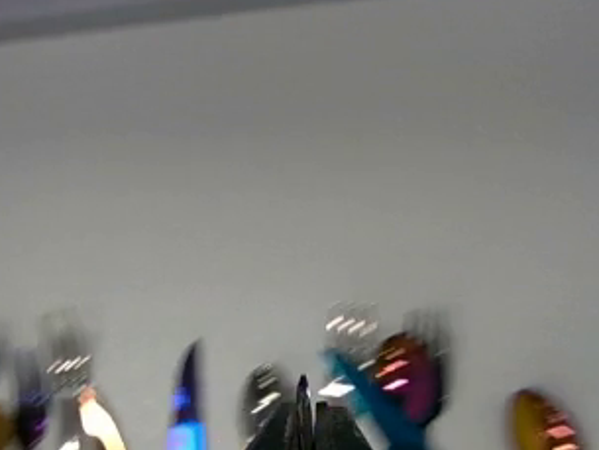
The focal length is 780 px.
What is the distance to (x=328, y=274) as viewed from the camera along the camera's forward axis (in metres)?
0.469

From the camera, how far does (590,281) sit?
1.396 ft

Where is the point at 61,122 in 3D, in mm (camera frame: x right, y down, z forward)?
(-174, -74, 581)

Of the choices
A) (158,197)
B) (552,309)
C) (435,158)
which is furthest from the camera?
(158,197)

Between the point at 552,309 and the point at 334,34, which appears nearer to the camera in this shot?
the point at 552,309

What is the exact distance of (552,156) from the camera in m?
0.467

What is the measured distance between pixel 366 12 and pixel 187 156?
0.521ft

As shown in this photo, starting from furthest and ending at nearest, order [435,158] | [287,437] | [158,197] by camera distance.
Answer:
[158,197], [435,158], [287,437]

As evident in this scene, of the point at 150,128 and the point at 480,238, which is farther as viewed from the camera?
the point at 150,128

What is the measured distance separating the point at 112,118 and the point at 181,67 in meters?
0.062

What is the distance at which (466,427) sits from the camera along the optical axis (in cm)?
40.6

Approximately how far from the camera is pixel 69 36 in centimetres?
62.0

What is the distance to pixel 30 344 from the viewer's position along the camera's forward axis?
0.500m

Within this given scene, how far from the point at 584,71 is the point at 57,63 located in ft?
1.254

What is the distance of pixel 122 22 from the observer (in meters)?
0.614

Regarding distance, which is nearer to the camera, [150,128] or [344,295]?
[344,295]

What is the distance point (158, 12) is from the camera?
2.000 feet

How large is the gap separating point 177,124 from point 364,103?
0.132 metres

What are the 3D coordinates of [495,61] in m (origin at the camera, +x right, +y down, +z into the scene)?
(0.126, -0.103, 0.508)

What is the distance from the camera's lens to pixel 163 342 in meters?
0.476

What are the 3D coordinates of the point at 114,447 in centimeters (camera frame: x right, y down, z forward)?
(-11.0, 13.2, 45.1)

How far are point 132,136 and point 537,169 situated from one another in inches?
10.90

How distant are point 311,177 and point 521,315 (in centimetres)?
16.0
